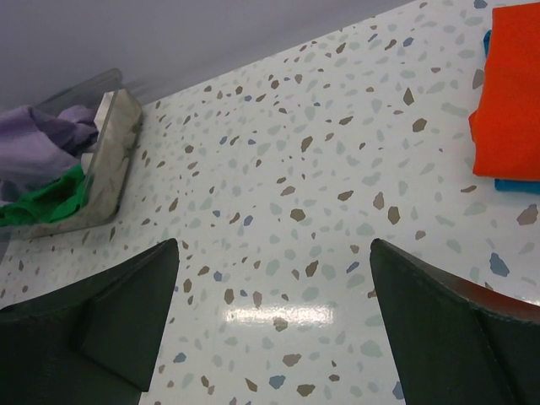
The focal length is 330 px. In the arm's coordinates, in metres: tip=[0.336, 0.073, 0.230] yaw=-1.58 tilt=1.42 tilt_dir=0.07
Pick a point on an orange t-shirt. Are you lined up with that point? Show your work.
Orange t-shirt: at (504, 122)
Where the gripper would land if lowered straight down: (383, 325)
Error right in the picture ≈ 0.136 m
Error up in the picture ≈ 0.130 m
Picture right, in the arm's axes = (cos(yaw), sin(yaw)) = (cos(-1.58), sin(-1.58)) = (-0.009, -1.000)
Picture up, in the arm's axes = (-sin(yaw), cos(yaw)) = (1.000, -0.009)
Move = error right × picture right + error up × picture up = 0.136 × (-0.009, -1.000) + 0.130 × (1.000, -0.009) = (0.129, -0.137) m
Goal = tip + move = (0.336, 0.073) + (0.129, -0.137) = (0.465, -0.064) m
Distance to move = √(0.129² + (-0.137)²) = 0.188 m
Lined up (within 0.02 m)? 0.188 ≥ 0.02, so no
